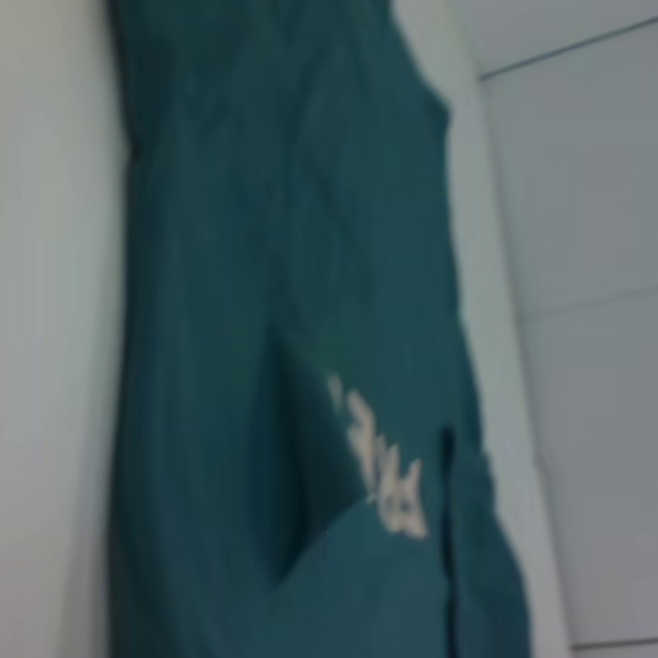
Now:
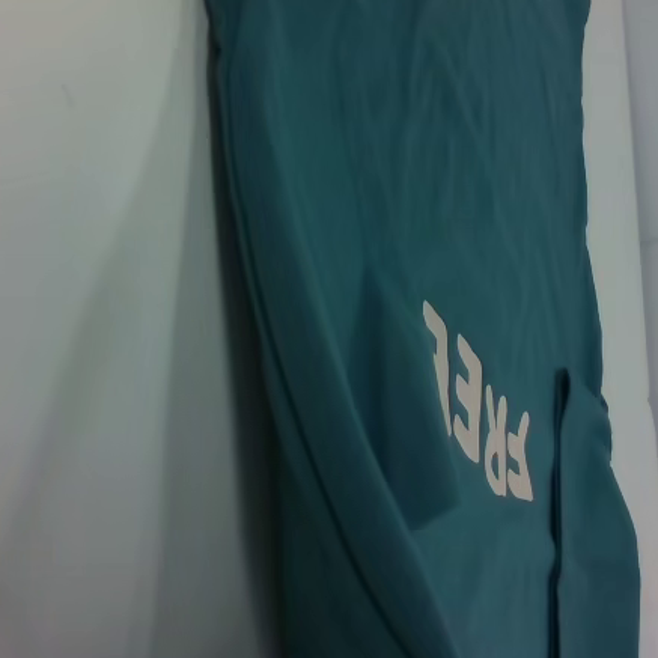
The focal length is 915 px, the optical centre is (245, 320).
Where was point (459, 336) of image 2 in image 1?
[353, 390]
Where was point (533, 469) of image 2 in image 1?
[425, 512]
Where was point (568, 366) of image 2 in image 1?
[451, 425]
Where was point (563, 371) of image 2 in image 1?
[447, 429]
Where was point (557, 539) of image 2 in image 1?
[452, 576]
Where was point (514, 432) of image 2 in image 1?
[406, 478]
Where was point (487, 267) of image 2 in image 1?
[372, 335]
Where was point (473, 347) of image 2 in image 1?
[366, 400]
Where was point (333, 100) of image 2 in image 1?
[232, 196]
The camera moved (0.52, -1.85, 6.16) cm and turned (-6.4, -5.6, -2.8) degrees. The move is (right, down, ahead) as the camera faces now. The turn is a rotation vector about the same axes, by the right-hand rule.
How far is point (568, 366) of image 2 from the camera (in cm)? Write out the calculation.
In image 1: (451, 425)
Lens distortion: small
Without the rotation = (451, 425) rotated by (6.4, 5.6, 2.8) degrees = (543, 336)
Shift in y = 336 − 366 = -30 px
Pixels from centre = 336 − 320 = 16 px
Depth = (focal length × move down − pixels from centre × move ahead) ÷ shift = (915 × (-1.85) − 16 × 6.16) ÷ (-30) = (-1692.75 − 98.56) ÷ (-30) = -1791.31 ÷ (-30) = 59.7 cm
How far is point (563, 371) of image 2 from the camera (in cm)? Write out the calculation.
In image 1: (447, 429)
Lens distortion: small
Without the rotation = (447, 429) rotated by (6.4, 5.6, 2.8) degrees = (538, 340)
Shift in y = 340 − 371 = -31 px
Pixels from centre = 340 − 320 = 20 px
Depth = (focal length × move down − pixels from centre × move ahead) ÷ shift = (915 × (-1.85) − 20 × 6.16) ÷ (-31) = (-1692.75 − 123.2) ÷ (-31) = -1815.95 ÷ (-31) = 58.6 cm
